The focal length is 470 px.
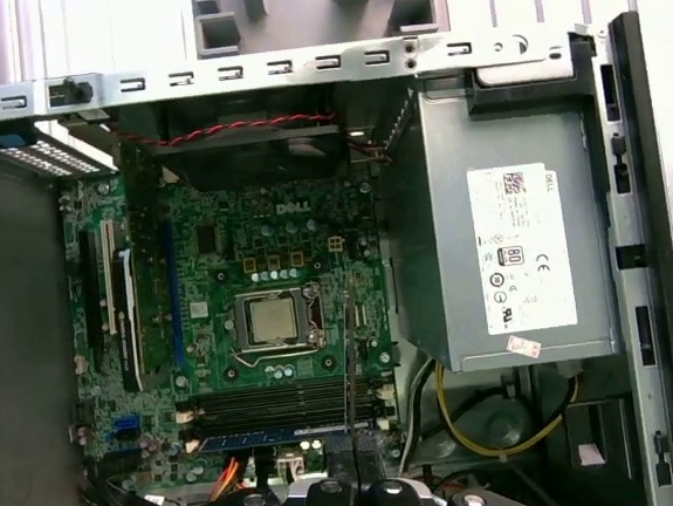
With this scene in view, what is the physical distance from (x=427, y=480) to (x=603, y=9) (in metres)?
0.400

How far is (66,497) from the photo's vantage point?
0.318 meters

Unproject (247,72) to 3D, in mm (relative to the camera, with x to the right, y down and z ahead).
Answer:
(-40, -80, 206)

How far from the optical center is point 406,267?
0.304 meters

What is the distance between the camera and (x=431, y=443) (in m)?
0.361

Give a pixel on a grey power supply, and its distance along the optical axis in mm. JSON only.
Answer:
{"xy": [501, 245], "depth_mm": 220}

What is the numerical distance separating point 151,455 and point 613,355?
314 mm

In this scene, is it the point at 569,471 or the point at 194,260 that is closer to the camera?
the point at 569,471

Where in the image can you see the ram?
(350, 375)

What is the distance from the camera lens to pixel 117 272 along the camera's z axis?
28.5 centimetres

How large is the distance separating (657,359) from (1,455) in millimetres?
355

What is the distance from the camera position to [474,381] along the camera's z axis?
0.366 m

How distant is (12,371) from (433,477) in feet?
0.954

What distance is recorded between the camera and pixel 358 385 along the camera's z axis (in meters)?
0.347

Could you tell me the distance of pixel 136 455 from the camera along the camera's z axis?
1.094 feet

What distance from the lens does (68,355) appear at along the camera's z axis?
13.51 inches

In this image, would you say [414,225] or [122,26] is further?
[122,26]

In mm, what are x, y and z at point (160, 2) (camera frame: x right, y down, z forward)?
(-147, -209, 384)

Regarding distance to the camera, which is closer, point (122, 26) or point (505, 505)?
point (505, 505)
